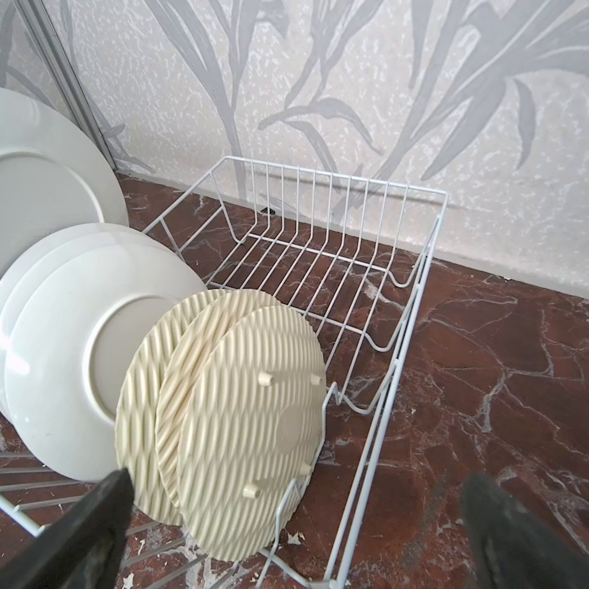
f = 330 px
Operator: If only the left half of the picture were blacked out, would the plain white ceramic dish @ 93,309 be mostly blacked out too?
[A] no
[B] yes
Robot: [B] yes
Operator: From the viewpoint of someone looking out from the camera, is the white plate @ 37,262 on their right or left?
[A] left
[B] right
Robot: [A] left
